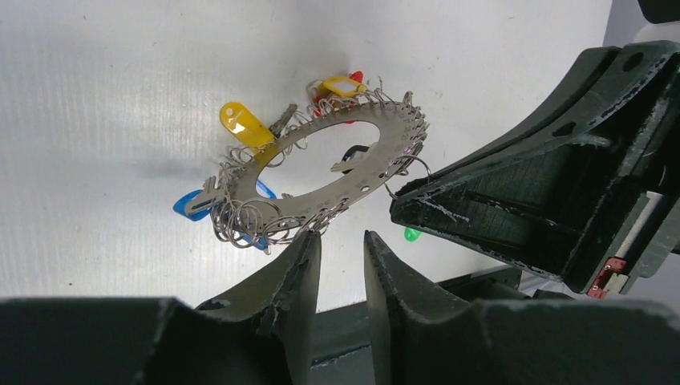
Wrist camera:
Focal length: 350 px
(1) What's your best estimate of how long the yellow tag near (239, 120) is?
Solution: 4.2 cm
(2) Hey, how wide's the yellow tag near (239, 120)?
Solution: 2.2 cm
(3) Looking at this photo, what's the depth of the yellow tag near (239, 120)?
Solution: 27.3 cm
